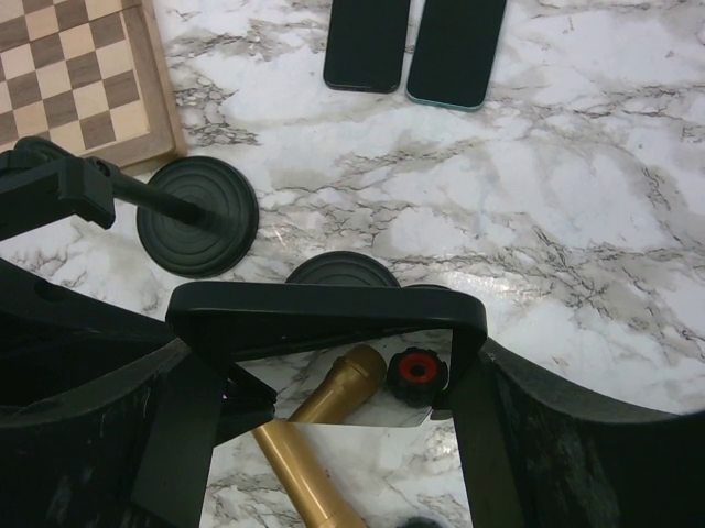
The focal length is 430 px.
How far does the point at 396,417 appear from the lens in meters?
0.18

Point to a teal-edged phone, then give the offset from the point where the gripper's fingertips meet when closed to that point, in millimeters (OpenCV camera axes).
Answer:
[454,50], offset (93, -211, 230)

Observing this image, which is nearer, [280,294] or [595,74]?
[280,294]

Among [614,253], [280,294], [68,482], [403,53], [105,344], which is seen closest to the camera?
[68,482]

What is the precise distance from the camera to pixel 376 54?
0.39 meters

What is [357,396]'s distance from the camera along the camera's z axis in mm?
152

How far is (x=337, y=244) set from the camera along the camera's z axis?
0.39 m

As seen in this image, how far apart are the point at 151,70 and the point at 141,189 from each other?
159 mm

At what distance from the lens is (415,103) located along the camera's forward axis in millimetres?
387

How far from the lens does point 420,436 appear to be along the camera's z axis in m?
0.37

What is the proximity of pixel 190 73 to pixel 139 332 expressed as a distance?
34.8 centimetres

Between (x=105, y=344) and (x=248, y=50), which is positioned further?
(x=248, y=50)

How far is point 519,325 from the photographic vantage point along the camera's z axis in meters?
0.36

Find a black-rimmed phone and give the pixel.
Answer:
(367, 42)

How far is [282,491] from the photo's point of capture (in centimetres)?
37.5

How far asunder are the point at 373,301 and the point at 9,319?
0.10 m

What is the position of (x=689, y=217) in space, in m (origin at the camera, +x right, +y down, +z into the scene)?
(0.278, -0.041, 0.356)

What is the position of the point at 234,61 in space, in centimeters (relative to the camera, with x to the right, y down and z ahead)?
(-11.5, -19.5, 40.8)

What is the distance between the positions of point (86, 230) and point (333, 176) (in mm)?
244
